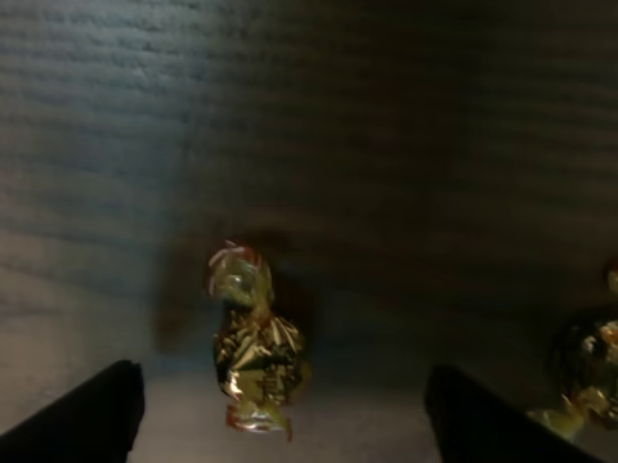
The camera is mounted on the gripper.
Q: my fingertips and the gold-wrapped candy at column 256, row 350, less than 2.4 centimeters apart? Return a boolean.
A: True
